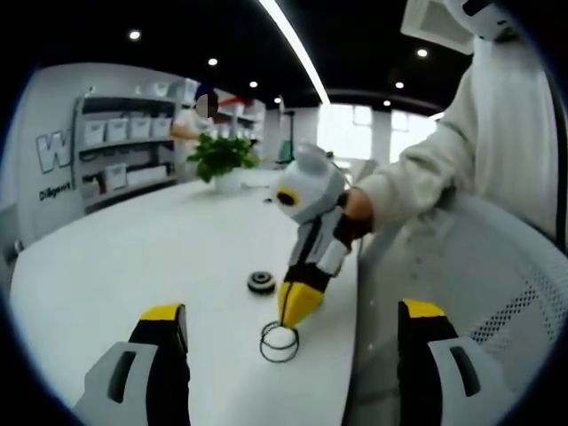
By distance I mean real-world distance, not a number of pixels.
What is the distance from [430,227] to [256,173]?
1602 mm

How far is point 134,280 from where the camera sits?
0.806 ft

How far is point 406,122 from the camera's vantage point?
13.863 feet

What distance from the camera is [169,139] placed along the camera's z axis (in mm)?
1947

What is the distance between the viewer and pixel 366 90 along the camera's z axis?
3.580 m

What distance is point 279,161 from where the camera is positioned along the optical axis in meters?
2.189

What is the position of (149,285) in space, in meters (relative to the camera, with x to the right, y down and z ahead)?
(-0.243, 0.117, 0.246)

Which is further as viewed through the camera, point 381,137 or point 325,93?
point 381,137

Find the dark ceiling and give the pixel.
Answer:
[177,27]

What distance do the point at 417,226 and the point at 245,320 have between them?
289 mm

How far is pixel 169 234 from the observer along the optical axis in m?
0.439

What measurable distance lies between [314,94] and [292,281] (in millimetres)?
5734

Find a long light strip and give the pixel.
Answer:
(292,44)

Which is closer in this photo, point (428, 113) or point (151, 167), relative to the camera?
point (151, 167)

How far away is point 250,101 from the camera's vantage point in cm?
406.3

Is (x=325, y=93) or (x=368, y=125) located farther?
(x=368, y=125)

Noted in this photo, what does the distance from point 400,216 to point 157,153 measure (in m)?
3.251

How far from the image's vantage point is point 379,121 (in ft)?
14.735

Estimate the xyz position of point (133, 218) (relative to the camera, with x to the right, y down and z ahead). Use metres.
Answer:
(-0.594, 0.003, 0.538)
